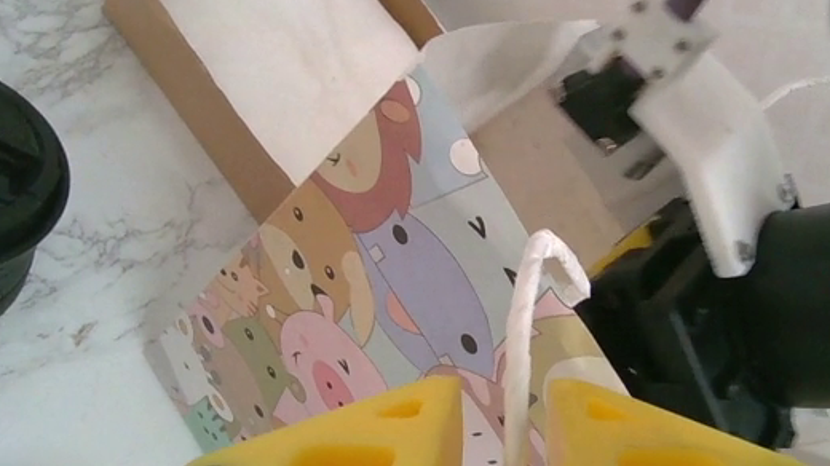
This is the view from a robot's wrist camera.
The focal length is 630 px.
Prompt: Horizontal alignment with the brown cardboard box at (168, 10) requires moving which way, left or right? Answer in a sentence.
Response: Measured against the claw, the brown cardboard box at (168, 10) lies left.

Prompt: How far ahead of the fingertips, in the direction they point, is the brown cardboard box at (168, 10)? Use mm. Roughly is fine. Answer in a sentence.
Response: Along where the gripper points, the separation between its tips and the brown cardboard box at (168, 10) is 329 millimeters.

